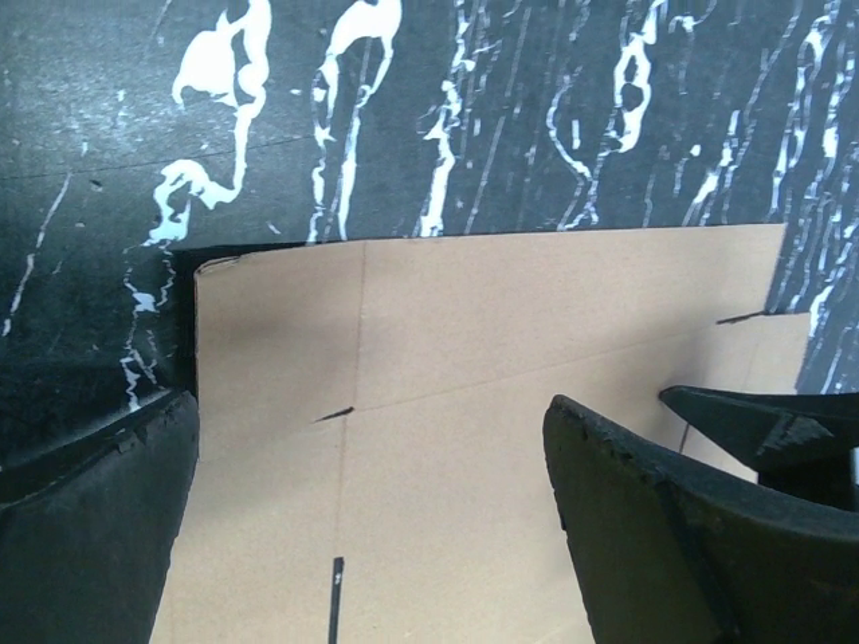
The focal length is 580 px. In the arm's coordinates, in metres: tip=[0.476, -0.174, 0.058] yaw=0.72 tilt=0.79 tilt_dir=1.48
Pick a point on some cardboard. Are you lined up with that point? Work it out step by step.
Cardboard: pixel (430, 334)
Spot straight below the gripper: (297, 349)
Error right in the image ≈ 0.053 m
Error up in the image ≈ -0.006 m, after correcting for the viewing angle (in raw pixels, the point is above the landing spot)
Image right, in the arm's axes = (cos(yaw), sin(yaw)) = (cos(0.72), sin(0.72)) = (0.752, 0.659)
Image up, in the arm's axes = (-sin(yaw), cos(yaw)) = (-0.659, 0.752)
Move = error right × image right + error up × image up = 0.053 × (0.752, 0.659) + (-0.006) × (-0.659, 0.752) = (0.044, 0.030) m
Target = tip + move = (0.476, -0.174) + (0.044, 0.030) = (0.520, -0.144) m
Distance to move = √(0.044² + 0.030²) = 0.053 m
Lined up (within 0.02 m)? 0.053 ≥ 0.02, so no
